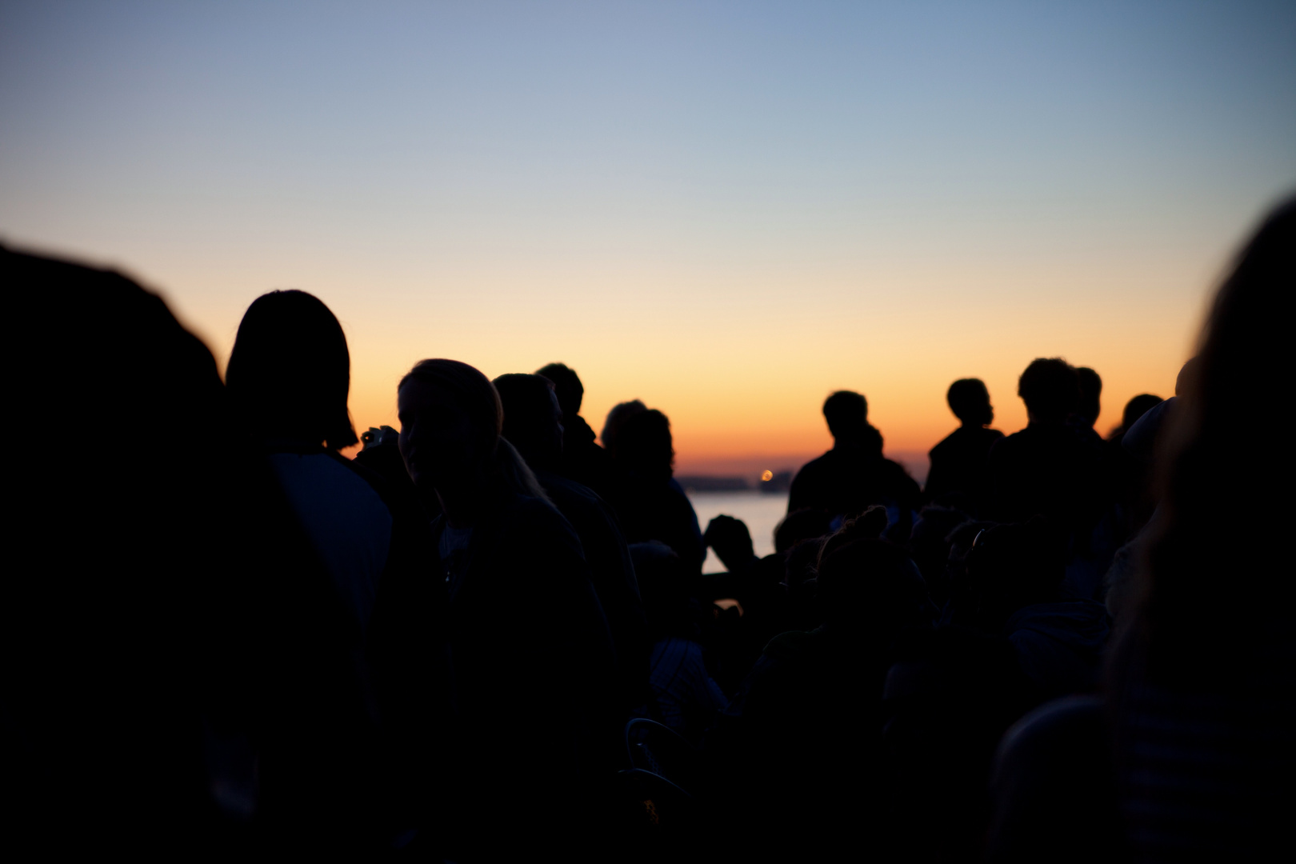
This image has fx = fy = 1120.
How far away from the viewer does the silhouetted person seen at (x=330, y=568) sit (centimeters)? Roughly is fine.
180 centimeters
